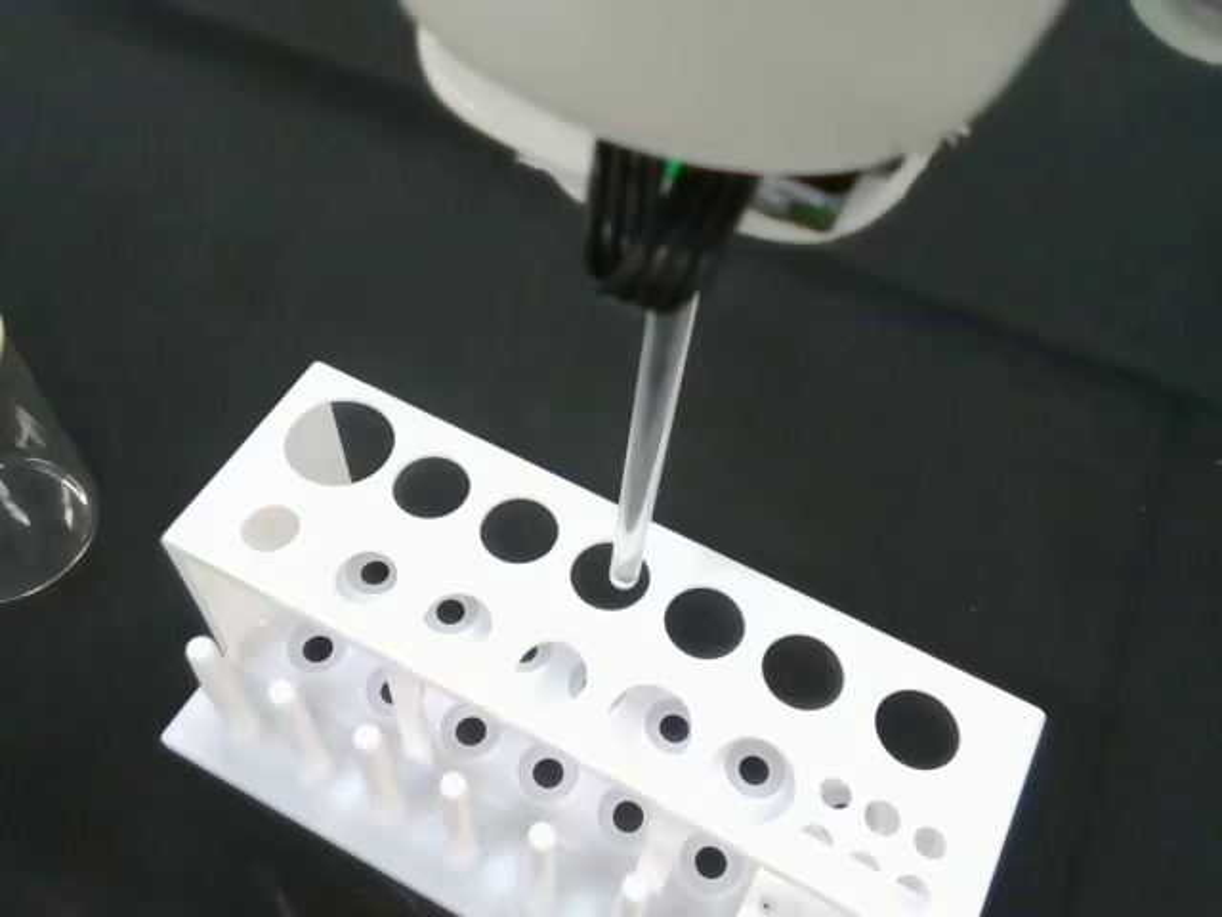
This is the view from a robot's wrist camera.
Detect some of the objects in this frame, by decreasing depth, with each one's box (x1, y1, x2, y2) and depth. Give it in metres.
1. clear glass beaker: [0, 319, 97, 602]; 0.383 m
2. white test tube rack: [164, 365, 1044, 917]; 0.306 m

